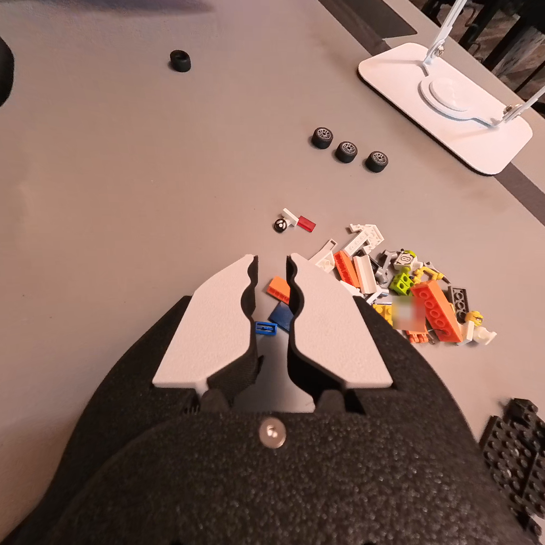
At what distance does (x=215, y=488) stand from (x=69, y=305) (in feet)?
0.54

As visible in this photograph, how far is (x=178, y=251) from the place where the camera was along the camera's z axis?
175 millimetres

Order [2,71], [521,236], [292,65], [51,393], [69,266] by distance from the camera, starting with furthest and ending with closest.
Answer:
[292,65], [521,236], [2,71], [69,266], [51,393]

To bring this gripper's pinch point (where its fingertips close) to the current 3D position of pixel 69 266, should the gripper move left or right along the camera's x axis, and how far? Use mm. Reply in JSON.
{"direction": "left", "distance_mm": 140}

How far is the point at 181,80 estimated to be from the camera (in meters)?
0.24

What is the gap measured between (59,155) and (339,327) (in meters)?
0.25

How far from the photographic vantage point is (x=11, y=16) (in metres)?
0.24

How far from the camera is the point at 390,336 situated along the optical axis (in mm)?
77

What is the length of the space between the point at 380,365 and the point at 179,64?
1.084ft

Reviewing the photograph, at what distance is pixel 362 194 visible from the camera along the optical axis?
0.23 meters

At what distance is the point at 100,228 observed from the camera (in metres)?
0.17

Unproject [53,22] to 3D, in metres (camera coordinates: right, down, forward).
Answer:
(-0.233, -0.267, 0.244)

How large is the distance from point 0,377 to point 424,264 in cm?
30.8

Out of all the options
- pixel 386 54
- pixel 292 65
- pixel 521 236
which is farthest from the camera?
pixel 386 54

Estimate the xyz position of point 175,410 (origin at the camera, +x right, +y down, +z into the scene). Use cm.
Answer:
(-2.4, 3.4, 5.7)

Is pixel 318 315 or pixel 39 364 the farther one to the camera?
pixel 39 364

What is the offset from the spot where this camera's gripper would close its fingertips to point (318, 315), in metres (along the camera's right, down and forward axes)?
(0.017, 0.025, -0.059)

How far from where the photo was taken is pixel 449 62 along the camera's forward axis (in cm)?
35.9

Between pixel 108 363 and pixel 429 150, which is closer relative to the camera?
pixel 108 363

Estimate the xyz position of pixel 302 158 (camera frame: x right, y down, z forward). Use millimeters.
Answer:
(31, -116, 233)

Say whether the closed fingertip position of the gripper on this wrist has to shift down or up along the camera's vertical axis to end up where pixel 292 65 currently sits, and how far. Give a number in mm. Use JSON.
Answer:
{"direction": "up", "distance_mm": 253}

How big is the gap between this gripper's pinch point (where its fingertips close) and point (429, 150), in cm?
26.2

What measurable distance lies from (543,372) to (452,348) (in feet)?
0.27

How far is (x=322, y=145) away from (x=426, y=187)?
0.12 metres

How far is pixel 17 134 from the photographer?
0.618ft

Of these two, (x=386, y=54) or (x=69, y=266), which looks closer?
(x=69, y=266)

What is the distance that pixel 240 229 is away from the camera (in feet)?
0.63
